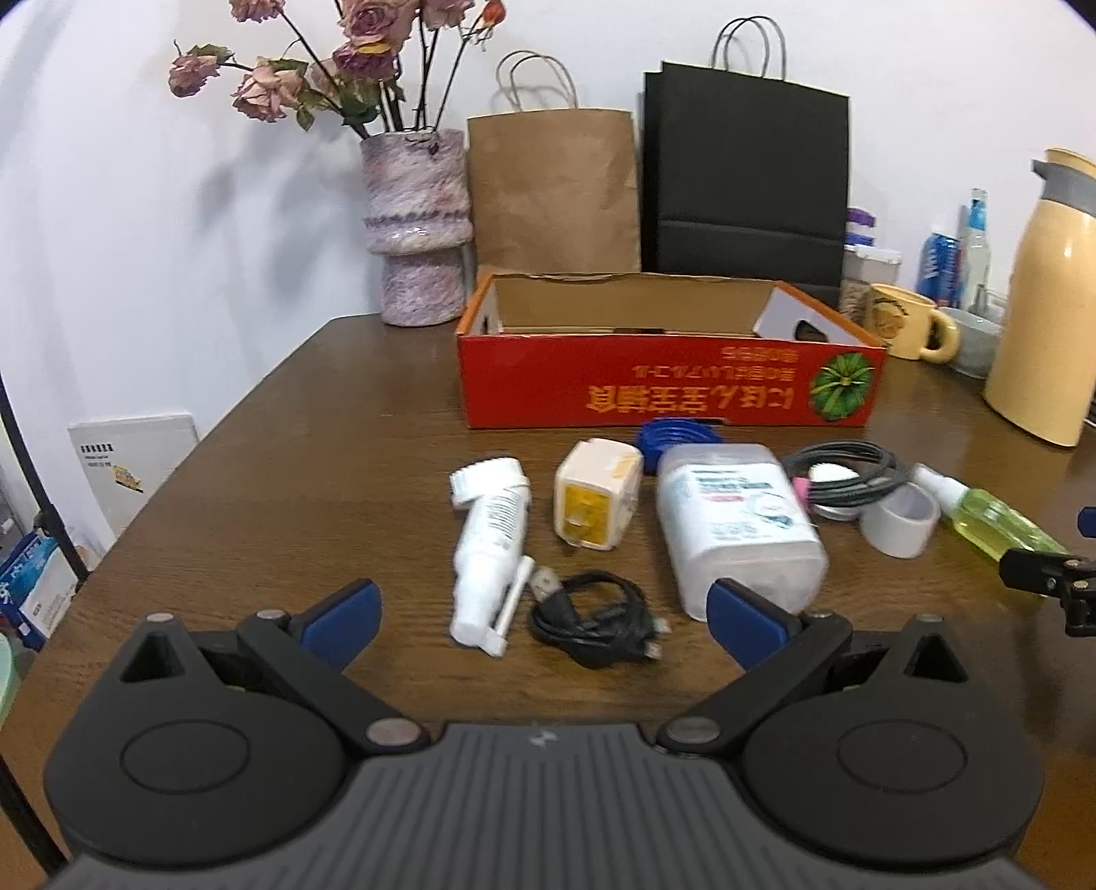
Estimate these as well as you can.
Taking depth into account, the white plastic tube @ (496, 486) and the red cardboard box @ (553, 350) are 11.9 centimeters apart.
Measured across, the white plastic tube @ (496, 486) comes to 3.0 centimeters.
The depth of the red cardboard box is 33.1 centimeters.
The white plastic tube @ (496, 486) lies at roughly 25.3 centimeters from the camera.
